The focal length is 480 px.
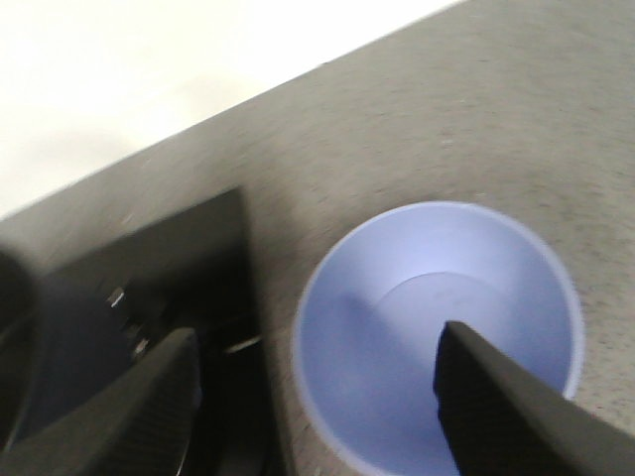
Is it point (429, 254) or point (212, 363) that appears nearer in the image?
point (429, 254)

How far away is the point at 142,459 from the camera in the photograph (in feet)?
0.265

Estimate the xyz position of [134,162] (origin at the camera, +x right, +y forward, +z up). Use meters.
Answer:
(-0.200, 0.522, 0.070)

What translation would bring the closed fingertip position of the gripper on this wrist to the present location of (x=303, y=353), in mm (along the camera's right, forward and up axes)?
(-11, 168, -42)

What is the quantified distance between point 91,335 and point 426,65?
1.129ft

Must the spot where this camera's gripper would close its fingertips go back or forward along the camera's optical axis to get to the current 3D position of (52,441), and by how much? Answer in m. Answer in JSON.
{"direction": "back", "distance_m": 0.049}

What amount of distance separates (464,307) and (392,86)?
0.221 m

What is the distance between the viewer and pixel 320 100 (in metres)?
0.464

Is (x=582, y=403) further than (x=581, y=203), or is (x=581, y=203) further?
(x=581, y=203)

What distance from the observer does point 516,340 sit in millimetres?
289

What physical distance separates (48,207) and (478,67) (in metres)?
0.467

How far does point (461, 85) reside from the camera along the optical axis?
0.413m

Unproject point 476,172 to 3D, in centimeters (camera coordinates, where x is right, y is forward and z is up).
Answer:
(11.8, 36.9, 4.2)

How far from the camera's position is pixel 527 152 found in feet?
1.187

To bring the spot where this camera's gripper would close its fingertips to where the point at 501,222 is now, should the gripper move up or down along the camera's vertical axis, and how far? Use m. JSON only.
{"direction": "up", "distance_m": 0.035}

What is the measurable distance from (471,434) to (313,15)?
0.417 meters

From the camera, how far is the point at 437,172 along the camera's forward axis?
1.251 feet

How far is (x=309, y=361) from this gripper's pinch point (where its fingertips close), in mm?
177

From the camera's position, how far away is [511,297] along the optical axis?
0.972 feet

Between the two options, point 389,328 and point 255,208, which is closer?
point 389,328

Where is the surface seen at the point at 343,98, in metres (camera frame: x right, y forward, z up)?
(0.021, 0.455, 0.121)

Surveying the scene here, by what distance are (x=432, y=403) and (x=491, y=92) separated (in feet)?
0.817

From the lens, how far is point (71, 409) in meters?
0.265

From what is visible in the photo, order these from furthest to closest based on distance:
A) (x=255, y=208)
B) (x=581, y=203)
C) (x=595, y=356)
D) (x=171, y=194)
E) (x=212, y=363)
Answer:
(x=171, y=194), (x=255, y=208), (x=212, y=363), (x=581, y=203), (x=595, y=356)

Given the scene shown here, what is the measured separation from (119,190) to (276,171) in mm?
182

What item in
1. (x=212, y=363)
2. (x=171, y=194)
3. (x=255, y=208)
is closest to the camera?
(x=212, y=363)

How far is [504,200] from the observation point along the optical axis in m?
0.350
